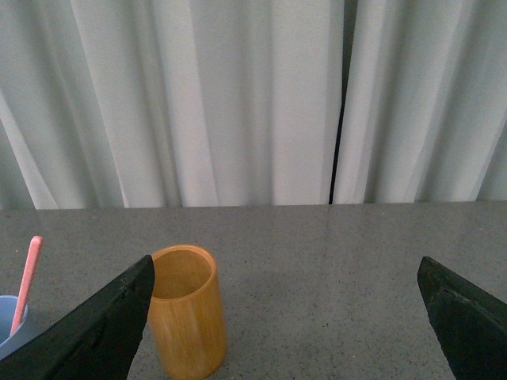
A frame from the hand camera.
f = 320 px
### how far ahead along the gripper direction is the blue cup
I need it in inches. A rough figure will do.
5

### How far laterally do the gripper fingers have to travel to be aligned with the blue cup? I need it in inches. A rough figure will do. Positive means right.
-9

